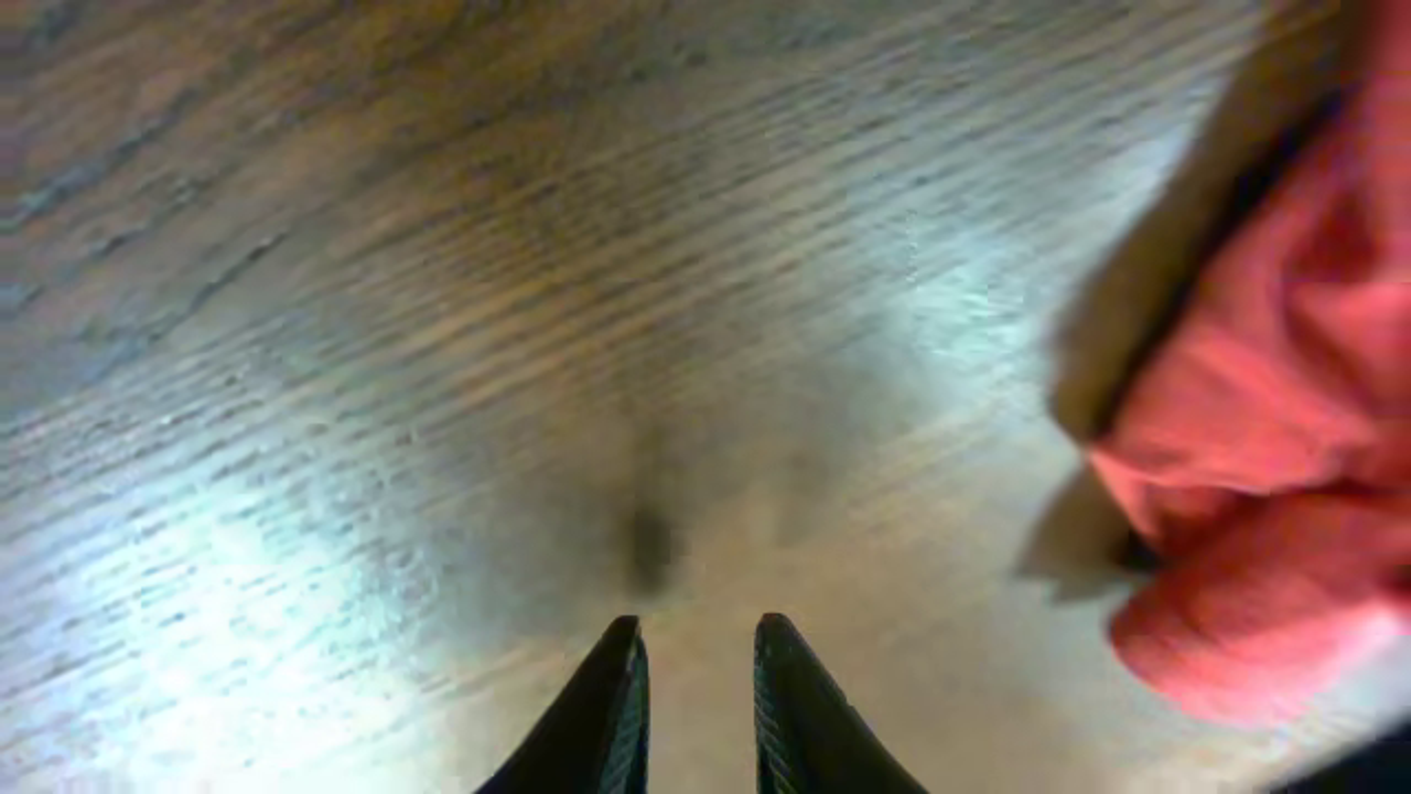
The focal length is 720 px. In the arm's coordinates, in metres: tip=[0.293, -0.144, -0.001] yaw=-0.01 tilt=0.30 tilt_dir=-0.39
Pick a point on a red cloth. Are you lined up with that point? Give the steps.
Red cloth: pixel (1251, 459)
Going straight down, the gripper lands at: (683, 597)
Offset right in the picture ≈ 0.081 m
Offset up in the picture ≈ 0.018 m
Picture right, in the arm's axes = (cos(yaw), sin(yaw)) = (cos(-0.01), sin(-0.01)) = (1.000, -0.010)
Picture up, in the arm's axes = (-sin(yaw), cos(yaw)) = (0.010, 1.000)
Move = offset right · picture right + offset up · picture up = 0.081 · (1.000, -0.010) + 0.018 · (0.010, 1.000) = (0.081, 0.017) m
New position = tip + move = (0.293, -0.144) + (0.081, 0.017) = (0.374, -0.127) m
Length of the move = √(0.081² + 0.017²) = 0.083 m
Lined up (within 0.02 m)? 0.083 ≥ 0.02, so no
